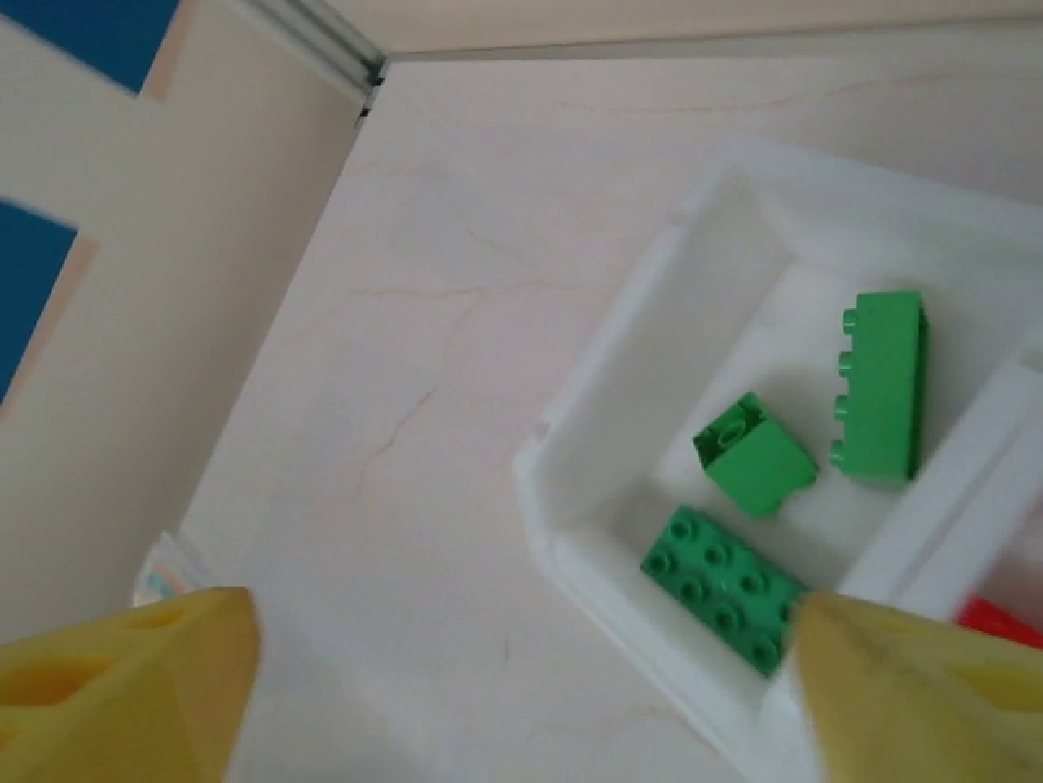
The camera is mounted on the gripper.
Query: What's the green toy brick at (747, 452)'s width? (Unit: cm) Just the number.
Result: 3.9
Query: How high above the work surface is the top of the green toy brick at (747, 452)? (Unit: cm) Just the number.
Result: 3.1
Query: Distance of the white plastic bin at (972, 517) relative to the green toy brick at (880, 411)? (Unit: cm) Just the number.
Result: 6.3
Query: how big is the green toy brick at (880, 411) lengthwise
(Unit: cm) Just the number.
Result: 6.5
